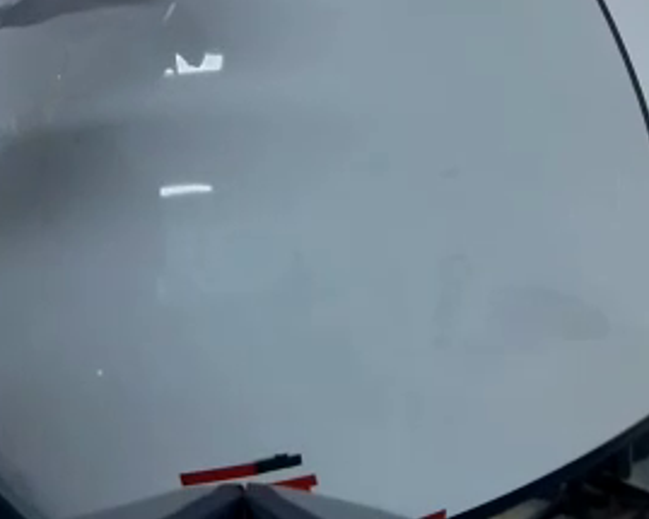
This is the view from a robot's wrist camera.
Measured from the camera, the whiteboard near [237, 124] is 27.3 cm away.
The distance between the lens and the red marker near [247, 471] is 24.0 cm.
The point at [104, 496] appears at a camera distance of 20.2 cm.
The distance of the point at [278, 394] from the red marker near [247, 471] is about 6.5 cm.
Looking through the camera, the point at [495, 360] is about 32.5 cm away.
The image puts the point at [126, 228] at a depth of 23.6 cm.
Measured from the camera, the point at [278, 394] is 25.6 cm away.
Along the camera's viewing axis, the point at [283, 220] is 27.5 cm out.
